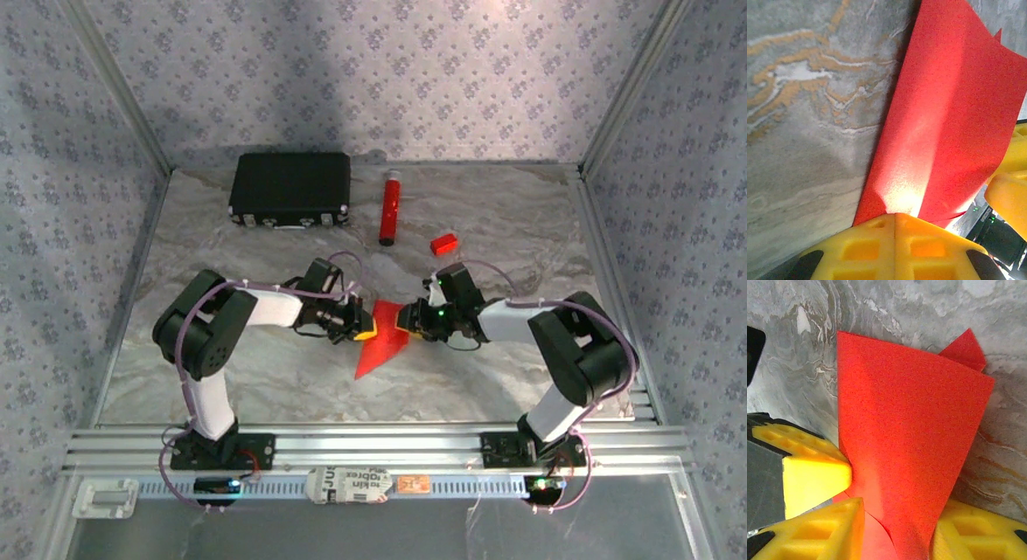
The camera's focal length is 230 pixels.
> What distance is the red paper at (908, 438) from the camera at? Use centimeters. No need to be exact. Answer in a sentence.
The red paper at (908, 438) appears at a camera distance of 9cm.
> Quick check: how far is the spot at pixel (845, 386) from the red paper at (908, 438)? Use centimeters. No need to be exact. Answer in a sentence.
Going straight from the spot at pixel (845, 386) to the red paper at (908, 438) covers 5cm.
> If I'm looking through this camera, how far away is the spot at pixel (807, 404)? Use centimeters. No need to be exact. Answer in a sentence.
The distance between the lens and the spot at pixel (807, 404) is 18cm.
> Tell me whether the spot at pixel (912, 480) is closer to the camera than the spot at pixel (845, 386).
yes
